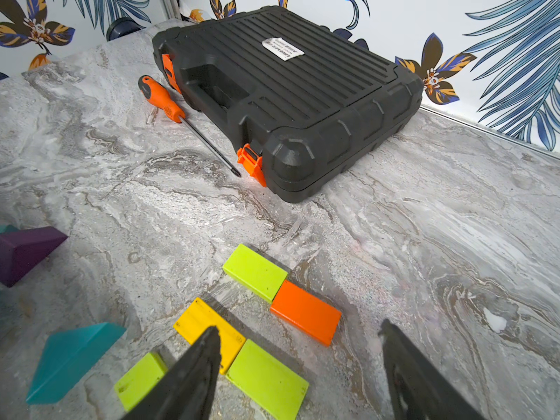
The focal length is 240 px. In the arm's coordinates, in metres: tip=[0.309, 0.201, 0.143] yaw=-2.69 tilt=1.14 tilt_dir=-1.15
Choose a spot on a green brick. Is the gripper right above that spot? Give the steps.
Green brick: pixel (267, 378)
Spot straight below the gripper: (293, 373)
Gap right in the image ≈ -0.020 m
Gap up in the image ≈ -0.004 m
Image right, in the arm's axes = (cos(yaw), sin(yaw)) = (cos(-2.69), sin(-2.69)) = (-0.900, -0.436)
Image up, in the arm's axes = (-sin(yaw), cos(yaw)) = (0.436, -0.900)
Move = gap right × image right + gap up × image up = -0.020 × (-0.900, -0.436) + (-0.004) × (0.436, -0.900) = (0.016, 0.012) m
Goal = tip + move = (0.309, 0.201) + (0.016, 0.012) = (0.325, 0.213) m
Distance to move = √(0.016² + 0.012²) = 0.02000 m
Lined up (within 0.02 m)? 0.02000 ≥ 0.02, so no
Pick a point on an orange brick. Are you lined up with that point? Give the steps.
Orange brick: pixel (305, 316)
Spot straight below the gripper: (293, 373)
Gap right in the image ≈ 0.009 m
Gap up in the image ≈ 0.040 m
Image right, in the arm's axes = (cos(yaw), sin(yaw)) = (cos(-2.69), sin(-2.69)) = (-0.900, -0.436)
Image up, in the arm's axes = (-sin(yaw), cos(yaw)) = (0.436, -0.900)
Move = gap right × image right + gap up × image up = 0.009 × (-0.900, -0.436) + 0.040 × (0.436, -0.900) = (0.009, -0.040) m
Goal = tip + move = (0.309, 0.201) + (0.009, -0.040) = (0.318, 0.161) m
Distance to move = √(0.009² + (-0.040)²) = 0.041 m
Lined up (within 0.02 m)? 0.041 ≥ 0.02, so no
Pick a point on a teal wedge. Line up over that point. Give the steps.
Teal wedge: pixel (72, 359)
Spot straight below the gripper: (293, 373)
Gap right in the image ≈ -0.167 m
Gap up in the image ≈ 0.004 m
Image right, in the arm's axes = (cos(yaw), sin(yaw)) = (cos(-2.69), sin(-2.69)) = (-0.900, -0.436)
Image up, in the arm's axes = (-sin(yaw), cos(yaw)) = (0.436, -0.900)
Move = gap right × image right + gap up × image up = -0.167 × (-0.900, -0.436) + 0.004 × (0.436, -0.900) = (0.152, 0.069) m
Goal = tip + move = (0.309, 0.201) + (0.152, 0.069) = (0.461, 0.270) m
Distance to move = √(0.152² + 0.069²) = 0.167 m
Lined up to begin with (within 0.02 m)? 0.167 ≥ 0.02, so no
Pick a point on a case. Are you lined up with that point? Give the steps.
Case: pixel (287, 95)
Spot straight below the gripper: (293, 373)
Gap right in the image ≈ -0.020 m
Gap up in the image ≈ 0.274 m
Image right, in the arm's axes = (cos(yaw), sin(yaw)) = (cos(-2.69), sin(-2.69)) = (-0.900, -0.436)
Image up, in the arm's axes = (-sin(yaw), cos(yaw)) = (0.436, -0.900)
Move = gap right × image right + gap up × image up = -0.020 × (-0.900, -0.436) + 0.274 × (0.436, -0.900) = (0.137, -0.238) m
Goal = tip + move = (0.309, 0.201) + (0.137, -0.238) = (0.446, -0.037) m
Distance to move = √(0.137² + (-0.238)²) = 0.275 m
Lined up (within 0.02 m)? 0.275 ≥ 0.02, so no
